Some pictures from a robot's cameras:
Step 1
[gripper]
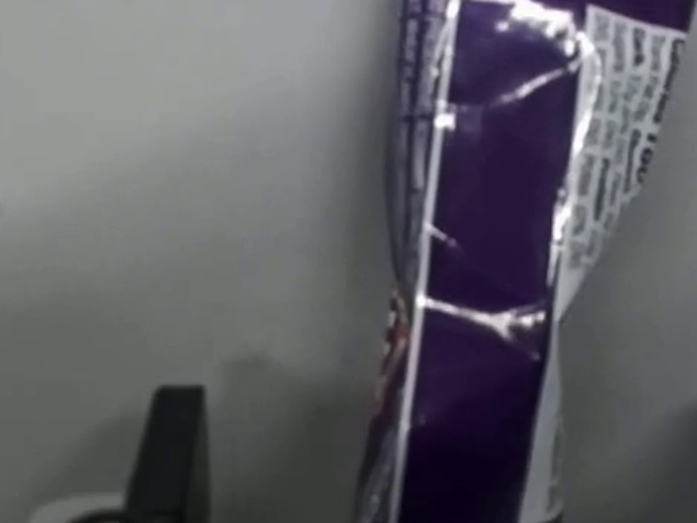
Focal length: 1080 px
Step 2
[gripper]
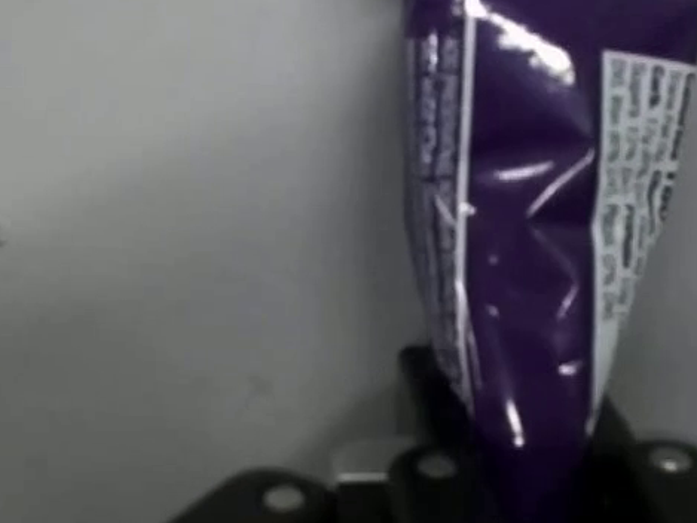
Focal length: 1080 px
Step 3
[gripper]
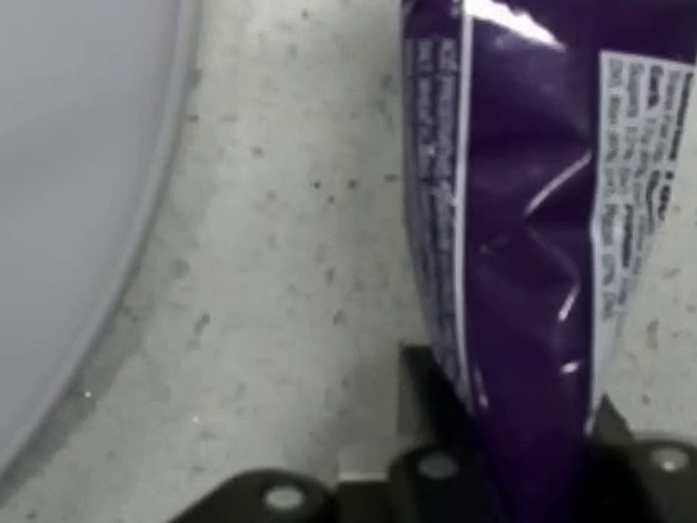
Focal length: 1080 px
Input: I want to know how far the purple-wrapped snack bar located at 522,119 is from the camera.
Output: 0.128 metres.
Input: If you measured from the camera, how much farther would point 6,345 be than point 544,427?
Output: 0.038 metres.
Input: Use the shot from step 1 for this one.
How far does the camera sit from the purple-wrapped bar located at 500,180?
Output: 0.141 metres.
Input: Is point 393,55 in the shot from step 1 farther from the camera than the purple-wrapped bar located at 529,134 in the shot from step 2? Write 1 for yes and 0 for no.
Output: 1
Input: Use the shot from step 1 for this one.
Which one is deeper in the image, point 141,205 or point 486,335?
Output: Point 141,205.
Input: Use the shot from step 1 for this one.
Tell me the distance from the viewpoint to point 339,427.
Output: 0.178 metres.
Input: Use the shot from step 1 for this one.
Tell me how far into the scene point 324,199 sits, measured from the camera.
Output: 0.170 metres.
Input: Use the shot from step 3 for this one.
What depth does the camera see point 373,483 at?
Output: 0.131 metres.
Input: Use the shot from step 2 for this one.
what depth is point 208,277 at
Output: 0.171 metres.
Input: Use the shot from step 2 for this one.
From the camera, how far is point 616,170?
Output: 0.136 metres.
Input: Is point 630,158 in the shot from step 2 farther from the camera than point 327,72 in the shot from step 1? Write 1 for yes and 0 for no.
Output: 0
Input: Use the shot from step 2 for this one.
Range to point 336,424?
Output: 0.177 metres.
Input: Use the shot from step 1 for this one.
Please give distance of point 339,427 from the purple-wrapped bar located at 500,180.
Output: 0.057 metres.
